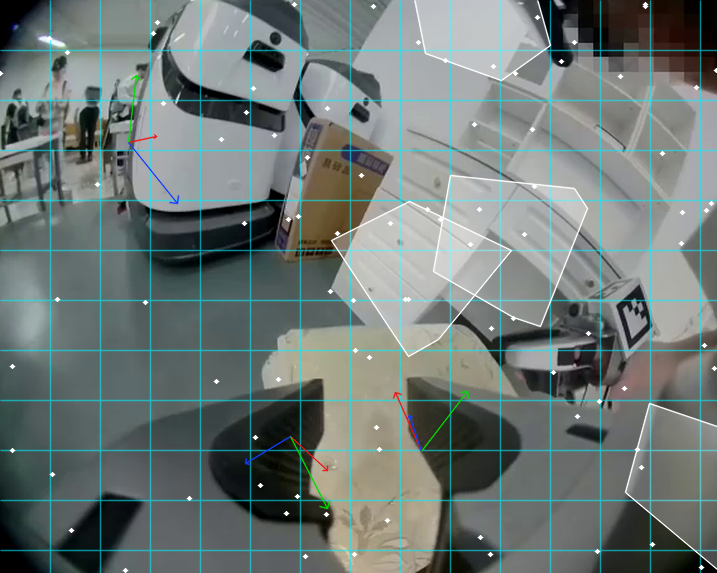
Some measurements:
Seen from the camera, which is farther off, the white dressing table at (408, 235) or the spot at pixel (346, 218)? spot at pixel (346, 218)
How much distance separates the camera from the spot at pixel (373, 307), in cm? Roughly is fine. 77
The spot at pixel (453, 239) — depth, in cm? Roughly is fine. 52
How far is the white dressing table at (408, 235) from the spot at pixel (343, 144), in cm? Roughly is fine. 49
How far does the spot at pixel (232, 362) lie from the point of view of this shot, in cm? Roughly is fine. 51
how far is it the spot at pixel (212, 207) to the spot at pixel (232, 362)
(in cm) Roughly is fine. 58
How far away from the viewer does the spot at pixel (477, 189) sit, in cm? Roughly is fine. 44
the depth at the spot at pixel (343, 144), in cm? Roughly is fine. 70
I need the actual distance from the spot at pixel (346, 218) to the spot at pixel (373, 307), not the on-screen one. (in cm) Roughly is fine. 54
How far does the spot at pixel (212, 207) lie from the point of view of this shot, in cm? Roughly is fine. 61
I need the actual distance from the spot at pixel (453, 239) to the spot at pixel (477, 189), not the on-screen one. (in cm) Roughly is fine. 16
